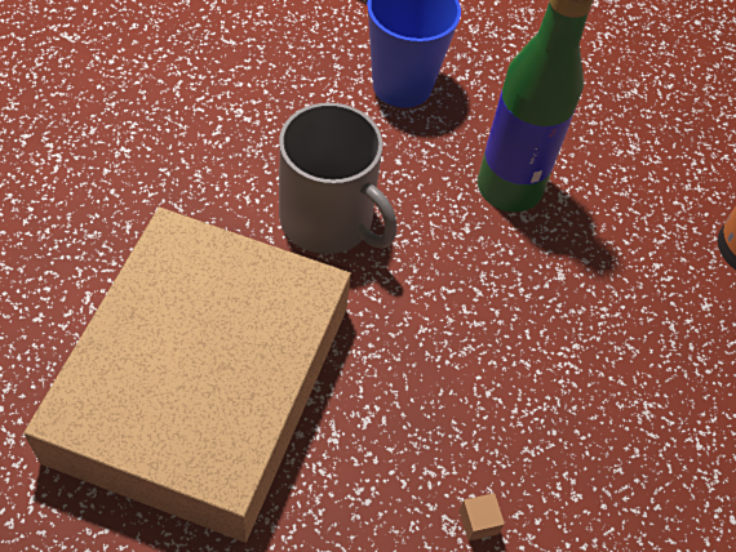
<question>The box at pixel (193, 373) is it farther from camera than the cup at pixel (415, 17)? (yes/no)</question>
<answer>No.</answer>
<question>How far away does the point at (535, 147) sit from the point where this was shot? I need it in centimeters.</question>
<answer>78.9 cm.</answer>
<question>camera-to-point at (362, 103) minus camera-to-point at (53, 342)? I need it in centimeters.</question>
<answer>15.3 cm.</answer>
<question>Determine whether the point at (528, 159) is located at a distance greater than 180 cm from the camera. (yes/no)</question>
<answer>No.</answer>
<question>distance camera the point at (94, 365)
I need it in centimeters.</question>
<answer>69.4 cm.</answer>
<question>Depth estimate for the point at (140, 216), please. I need it in centimeters.</question>
<answer>83.1 cm.</answer>
<question>Please determine how far apart the box at pixel (193, 373) and the point at (362, 103) are. I need it in centimeters.</question>
<answer>33.8 cm.</answer>
